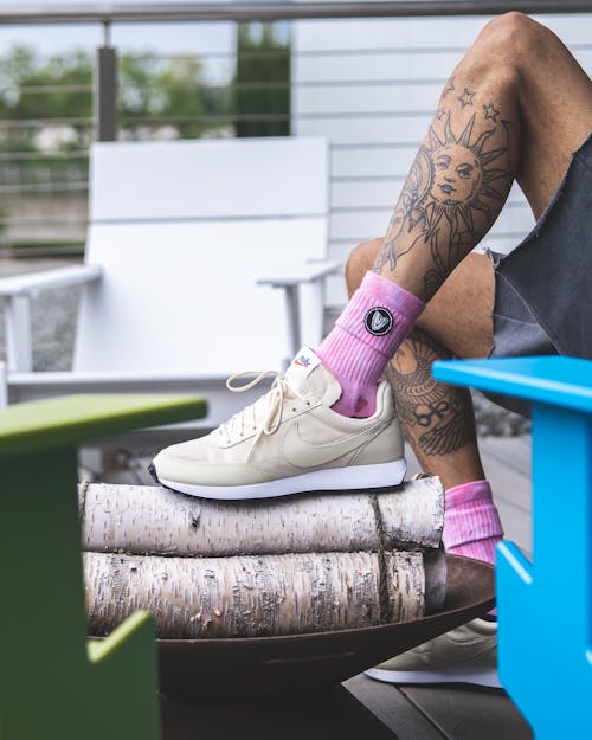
Prompt: What's the camera depth reading for the pink sock at (367, 340)?
a) 1.85m
b) 2.96m
c) 4.73m
Response: a

Prompt: Is the birch log at (258, 521) more than 1m from where the picture was taken?
a) Yes
b) No
Response: a

Prompt: is the cream sneaker at (290, 442) closer than 0.9m to the camera
a) No
b) Yes
Response: a

Prompt: What is the direct line distance between the cream sneaker at (290, 442) and the pink sock at (367, 340)?
a) 0.09m
b) 0.03m
c) 0.15m
d) 0.05m
Response: c

Prompt: Depth order question: does the surface at (229, 493) come after the surface at (474, 536) going away from the camera?
a) Yes
b) No
Response: b

Prompt: Give me the depth of the white shoelace at (255, 409).
a) 1.01m
b) 1.84m
c) 0.30m
d) 0.55m
Response: b

Prompt: Please tell me the depth of the stack of birch logs at (261, 560) as seen from the camera.
a) 0.91m
b) 3.40m
c) 1.76m
Response: c

Prompt: Please give distance of the stack of birch logs at (261, 560) from the birch log at (258, 521).
a) 0.05m
b) 0.03m
c) 0.01m
Response: a

